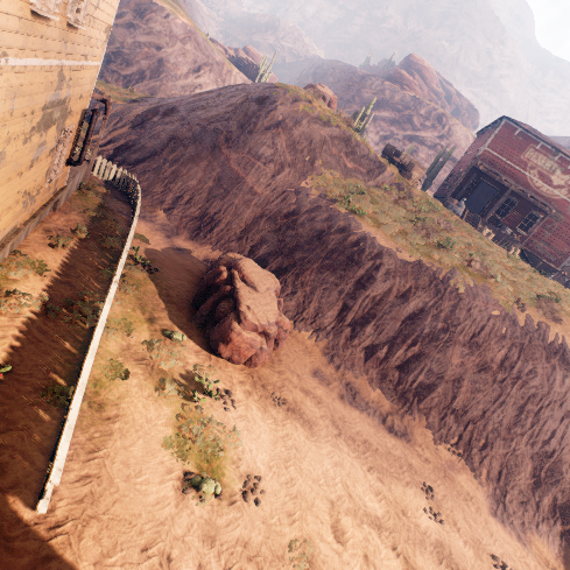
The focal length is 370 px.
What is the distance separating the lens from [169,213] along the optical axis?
18276 millimetres

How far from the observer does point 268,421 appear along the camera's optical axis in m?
9.72

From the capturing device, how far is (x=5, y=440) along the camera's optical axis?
5.87 m

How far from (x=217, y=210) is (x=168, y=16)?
117ft

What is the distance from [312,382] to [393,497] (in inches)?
167

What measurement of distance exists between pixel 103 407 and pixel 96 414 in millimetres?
224

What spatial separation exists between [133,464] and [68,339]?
3.49m

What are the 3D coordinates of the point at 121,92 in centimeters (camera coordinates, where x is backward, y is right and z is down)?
(-2825, -1193, -1385)

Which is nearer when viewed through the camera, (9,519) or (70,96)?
(9,519)

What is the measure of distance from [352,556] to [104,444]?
5615 millimetres

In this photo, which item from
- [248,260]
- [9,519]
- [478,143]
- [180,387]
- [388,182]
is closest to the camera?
[9,519]

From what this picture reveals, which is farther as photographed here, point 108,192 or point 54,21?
point 108,192

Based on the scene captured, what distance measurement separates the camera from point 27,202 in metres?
9.35

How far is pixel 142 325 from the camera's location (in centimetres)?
1030

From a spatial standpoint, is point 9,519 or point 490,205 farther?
point 490,205

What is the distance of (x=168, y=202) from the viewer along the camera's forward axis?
1880 centimetres

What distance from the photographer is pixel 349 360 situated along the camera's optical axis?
14.7 metres

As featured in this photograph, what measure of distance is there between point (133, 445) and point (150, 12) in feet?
156

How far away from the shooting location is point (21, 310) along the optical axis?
8473 millimetres

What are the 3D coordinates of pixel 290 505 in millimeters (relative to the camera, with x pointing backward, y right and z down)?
(-7722, 124, 4809)

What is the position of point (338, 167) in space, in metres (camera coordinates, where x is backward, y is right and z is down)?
(-22.46, 3.09, -6.72)

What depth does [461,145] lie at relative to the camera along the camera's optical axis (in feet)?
187

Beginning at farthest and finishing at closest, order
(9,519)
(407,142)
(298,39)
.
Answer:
(298,39) > (407,142) > (9,519)
